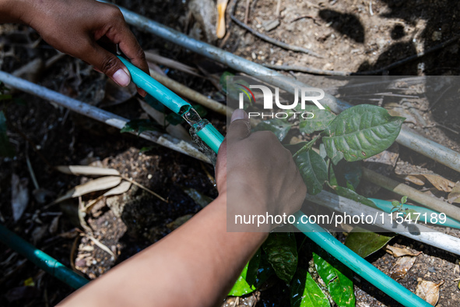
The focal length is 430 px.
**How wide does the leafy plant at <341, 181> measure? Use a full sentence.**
The width across the leafy plant at <341, 181> works out to 240 mm.

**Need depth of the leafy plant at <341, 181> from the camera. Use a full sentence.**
The distance from the camera to the leafy plant at <341, 181> is 534 mm.

